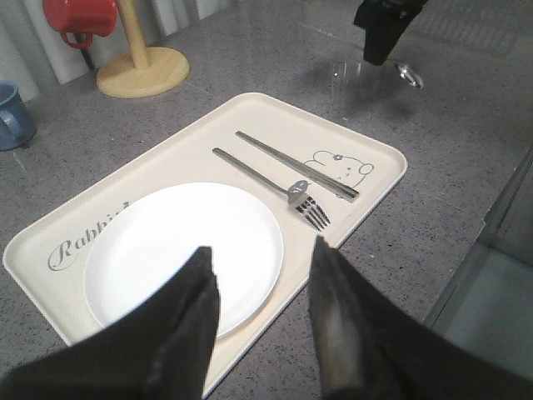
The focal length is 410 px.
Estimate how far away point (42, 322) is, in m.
0.359
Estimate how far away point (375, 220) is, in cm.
42.1
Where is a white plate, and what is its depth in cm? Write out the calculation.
Position in the image: (146, 243)
Edge pixels: (92, 249), (280, 265)
Apparent span = √((280 − 92)² + (265 − 249)²) = 189 px
True span ≈ 17.9 cm
Depth = focal length × true span / apparent span = 410 × 17.9 / 189 = 38.8 cm
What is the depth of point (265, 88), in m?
0.625
